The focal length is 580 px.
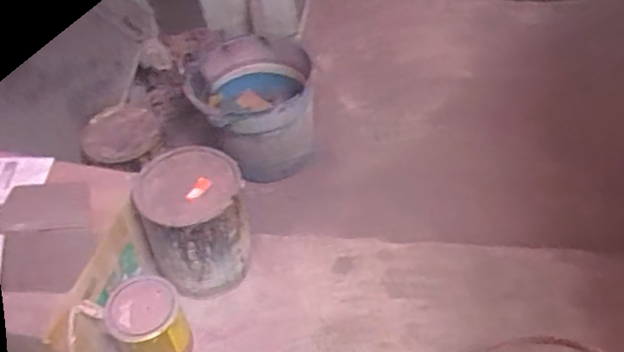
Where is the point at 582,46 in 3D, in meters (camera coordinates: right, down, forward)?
(0.644, -0.308, 1.383)

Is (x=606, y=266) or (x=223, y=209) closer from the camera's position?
(x=223, y=209)

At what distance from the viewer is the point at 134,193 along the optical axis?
85.2cm

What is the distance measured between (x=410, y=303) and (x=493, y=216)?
0.377 m

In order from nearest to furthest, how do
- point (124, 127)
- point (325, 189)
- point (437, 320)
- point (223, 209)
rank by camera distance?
point (223, 209) < point (437, 320) < point (124, 127) < point (325, 189)

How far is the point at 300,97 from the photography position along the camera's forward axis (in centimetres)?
104.8

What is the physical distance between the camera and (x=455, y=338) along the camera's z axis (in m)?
0.900

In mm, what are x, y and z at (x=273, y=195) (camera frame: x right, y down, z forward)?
(-77, 40, 1171)

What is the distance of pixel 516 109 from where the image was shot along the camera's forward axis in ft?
4.571

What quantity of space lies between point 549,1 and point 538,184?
471 millimetres

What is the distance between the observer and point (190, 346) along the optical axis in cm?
87.4

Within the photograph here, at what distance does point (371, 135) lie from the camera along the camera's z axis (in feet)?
4.118

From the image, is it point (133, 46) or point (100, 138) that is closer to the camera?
point (100, 138)

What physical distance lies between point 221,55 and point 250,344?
0.567m

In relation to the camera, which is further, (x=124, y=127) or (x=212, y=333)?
(x=124, y=127)

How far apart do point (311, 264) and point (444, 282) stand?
8.87 inches

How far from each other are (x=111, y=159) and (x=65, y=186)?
0.519ft

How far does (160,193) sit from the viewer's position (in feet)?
2.801

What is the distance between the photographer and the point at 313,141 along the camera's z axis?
115.4 centimetres

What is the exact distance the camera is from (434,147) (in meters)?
1.274

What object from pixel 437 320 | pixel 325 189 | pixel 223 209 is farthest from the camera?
pixel 325 189

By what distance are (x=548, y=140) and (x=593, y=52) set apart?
0.234 metres

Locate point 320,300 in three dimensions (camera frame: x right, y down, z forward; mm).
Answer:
(14, 203, 949)
